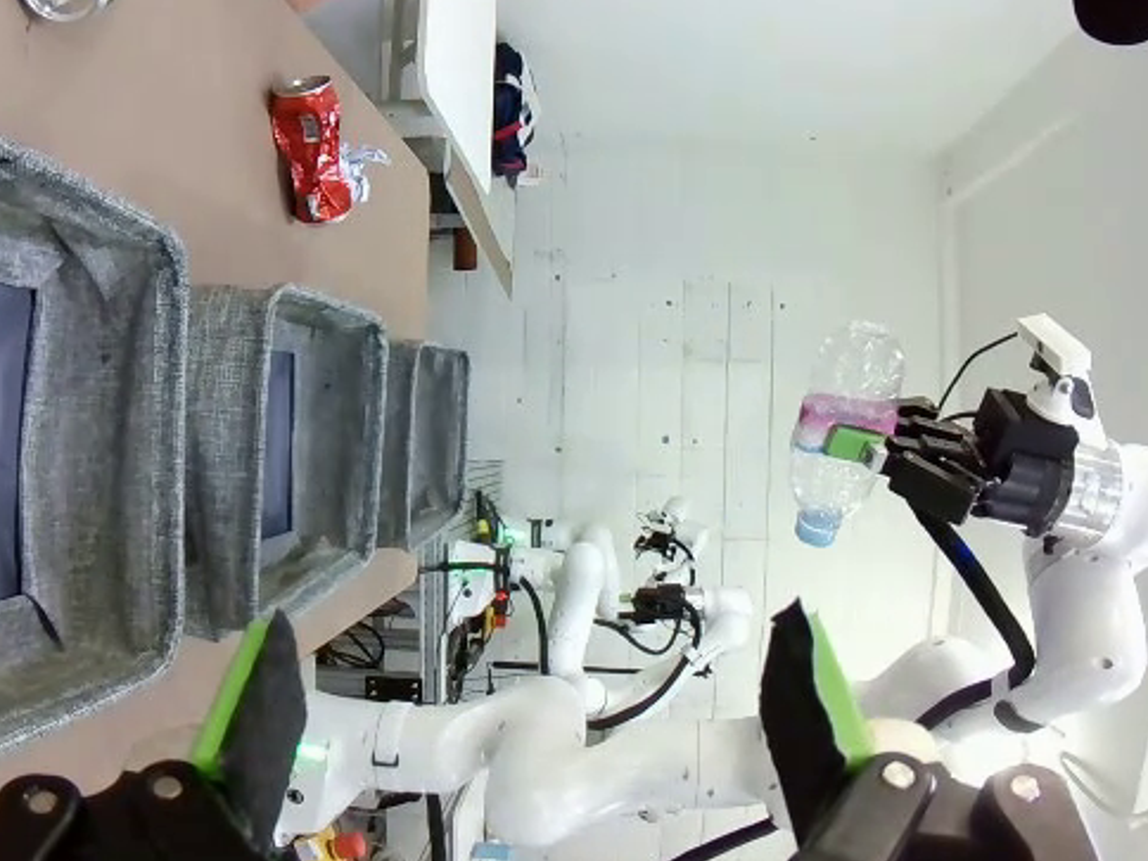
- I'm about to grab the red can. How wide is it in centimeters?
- approximately 4.9 centimeters
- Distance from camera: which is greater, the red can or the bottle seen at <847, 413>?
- the red can
